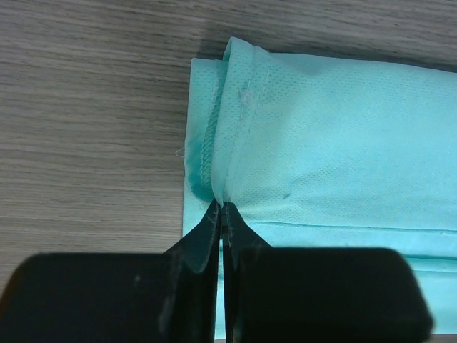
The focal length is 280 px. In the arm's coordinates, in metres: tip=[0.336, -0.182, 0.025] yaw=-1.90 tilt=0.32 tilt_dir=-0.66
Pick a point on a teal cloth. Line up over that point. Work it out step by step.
Teal cloth: pixel (332, 151)
Going straight down, the gripper lands at: (221, 196)
Gap right in the image ≈ 0.057 m
Gap up in the image ≈ 0.028 m
Image right, in the arm's axes = (cos(yaw), sin(yaw)) = (cos(-1.90), sin(-1.90)) = (-0.323, -0.946)
Image up, in the arm's axes = (-sin(yaw), cos(yaw)) = (0.946, -0.323)
Move = gap right × image right + gap up × image up = 0.057 × (-0.323, -0.946) + 0.028 × (0.946, -0.323) = (0.008, -0.063) m
Target = tip + move = (0.336, -0.182) + (0.008, -0.063) = (0.344, -0.245) m
Length of the move = √(0.008² + (-0.063)²) = 0.064 m
Lined up to begin with (within 0.02 m)? 0.064 ≥ 0.02, so no
